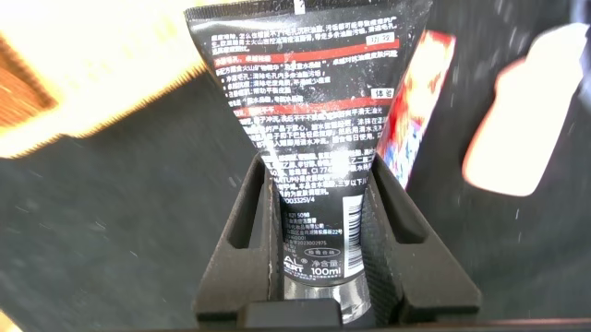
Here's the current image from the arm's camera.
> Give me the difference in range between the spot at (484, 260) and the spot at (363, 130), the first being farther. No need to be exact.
19 centimetres
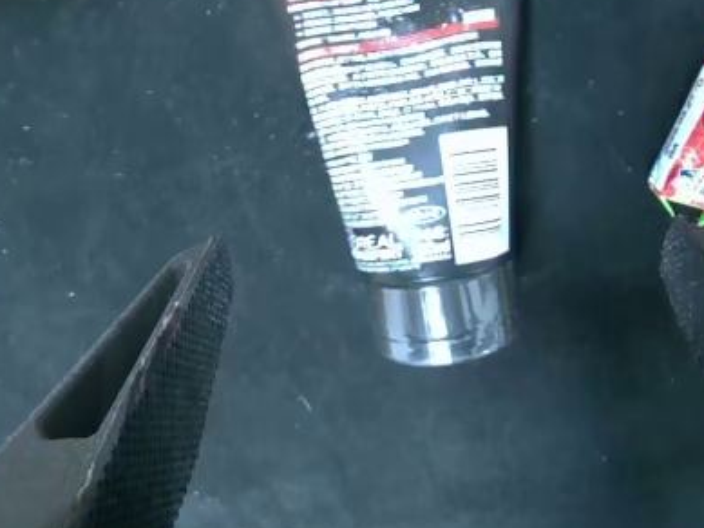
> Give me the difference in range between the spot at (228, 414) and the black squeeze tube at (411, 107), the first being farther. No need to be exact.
10 centimetres
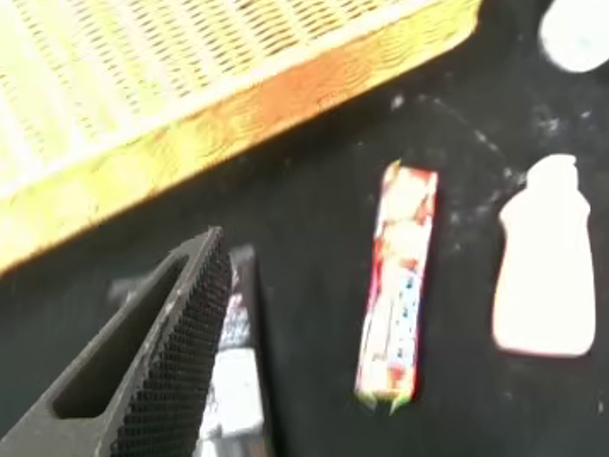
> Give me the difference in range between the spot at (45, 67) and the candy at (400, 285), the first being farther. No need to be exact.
6 centimetres
